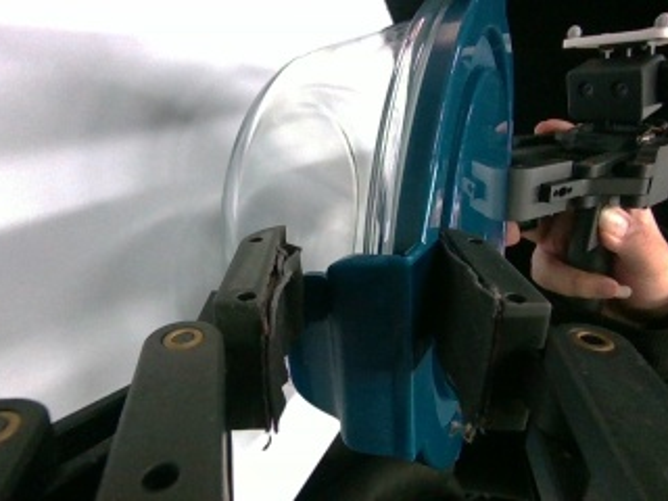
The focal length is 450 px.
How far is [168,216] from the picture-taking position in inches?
7.01

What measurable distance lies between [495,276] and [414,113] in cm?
4.4

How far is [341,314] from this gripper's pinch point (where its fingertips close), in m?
0.018

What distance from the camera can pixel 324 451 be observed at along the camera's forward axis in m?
0.221

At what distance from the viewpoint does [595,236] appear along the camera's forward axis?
0.273 metres

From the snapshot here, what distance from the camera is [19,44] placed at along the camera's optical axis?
0.475 ft

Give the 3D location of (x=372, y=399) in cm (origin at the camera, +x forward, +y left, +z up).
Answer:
(10.0, -0.8, -3.3)

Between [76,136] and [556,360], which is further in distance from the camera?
[76,136]

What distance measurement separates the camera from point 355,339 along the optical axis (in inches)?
3.83

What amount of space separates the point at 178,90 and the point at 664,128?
0.258 metres

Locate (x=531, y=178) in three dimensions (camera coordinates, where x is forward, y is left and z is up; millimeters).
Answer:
(205, -88, 32)

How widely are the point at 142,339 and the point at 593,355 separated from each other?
0.139m

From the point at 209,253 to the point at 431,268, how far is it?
116 mm

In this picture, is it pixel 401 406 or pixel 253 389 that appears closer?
pixel 253 389

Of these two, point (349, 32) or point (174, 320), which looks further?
point (349, 32)

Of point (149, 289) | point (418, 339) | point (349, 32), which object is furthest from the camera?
point (349, 32)

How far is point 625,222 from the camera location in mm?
262

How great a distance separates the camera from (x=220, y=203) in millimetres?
203

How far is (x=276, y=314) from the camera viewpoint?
0.263 ft

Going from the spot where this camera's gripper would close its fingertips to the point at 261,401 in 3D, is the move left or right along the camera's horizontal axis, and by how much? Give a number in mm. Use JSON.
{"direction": "left", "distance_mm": 18}

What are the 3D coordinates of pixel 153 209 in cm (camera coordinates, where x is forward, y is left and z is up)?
(17.3, 7.0, 1.6)

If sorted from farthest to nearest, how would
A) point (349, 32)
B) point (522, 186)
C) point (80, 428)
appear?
point (349, 32) → point (522, 186) → point (80, 428)

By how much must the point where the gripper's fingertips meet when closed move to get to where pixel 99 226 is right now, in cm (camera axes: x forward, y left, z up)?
(3.9, 8.7, 1.6)

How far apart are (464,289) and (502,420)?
2.4 cm

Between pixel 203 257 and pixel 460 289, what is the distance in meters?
0.126

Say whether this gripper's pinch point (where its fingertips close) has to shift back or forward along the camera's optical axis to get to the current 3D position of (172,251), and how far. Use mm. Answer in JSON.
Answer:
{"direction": "forward", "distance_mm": 62}

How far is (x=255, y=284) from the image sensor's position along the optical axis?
79 mm
